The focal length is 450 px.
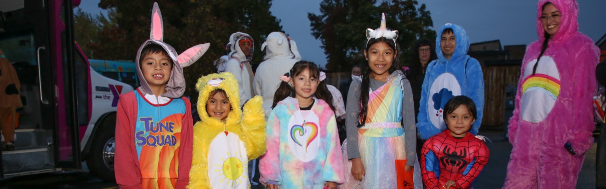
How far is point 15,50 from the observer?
18.7 ft

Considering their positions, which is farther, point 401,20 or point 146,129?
point 401,20

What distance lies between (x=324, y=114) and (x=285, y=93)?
44 cm

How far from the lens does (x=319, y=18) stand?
35824 mm

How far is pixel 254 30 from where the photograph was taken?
24320 millimetres

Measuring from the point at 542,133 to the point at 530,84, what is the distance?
1.42ft

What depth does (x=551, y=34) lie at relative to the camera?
12.4 ft

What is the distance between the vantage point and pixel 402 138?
11.5ft

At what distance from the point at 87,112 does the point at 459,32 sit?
4632mm

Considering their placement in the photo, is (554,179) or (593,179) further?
(593,179)

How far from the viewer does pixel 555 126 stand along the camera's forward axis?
3567 mm

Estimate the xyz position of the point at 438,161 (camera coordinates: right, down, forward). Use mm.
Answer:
(1032, 509, 3465)

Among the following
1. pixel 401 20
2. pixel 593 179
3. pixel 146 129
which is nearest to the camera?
pixel 146 129

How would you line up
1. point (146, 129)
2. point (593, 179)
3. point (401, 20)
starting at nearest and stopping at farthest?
point (146, 129)
point (593, 179)
point (401, 20)

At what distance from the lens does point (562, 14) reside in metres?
3.64

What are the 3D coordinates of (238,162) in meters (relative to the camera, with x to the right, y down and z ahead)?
(-0.49, 0.51, 3.42)

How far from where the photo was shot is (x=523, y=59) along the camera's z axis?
4019 mm

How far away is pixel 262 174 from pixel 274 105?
63 cm

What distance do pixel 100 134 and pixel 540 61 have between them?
5.59m

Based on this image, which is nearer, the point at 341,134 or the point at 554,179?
the point at 554,179

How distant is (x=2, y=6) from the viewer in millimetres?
5543

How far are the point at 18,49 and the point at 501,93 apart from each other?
14.6m

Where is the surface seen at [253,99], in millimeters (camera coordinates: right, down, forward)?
(-377, 39, 3496)
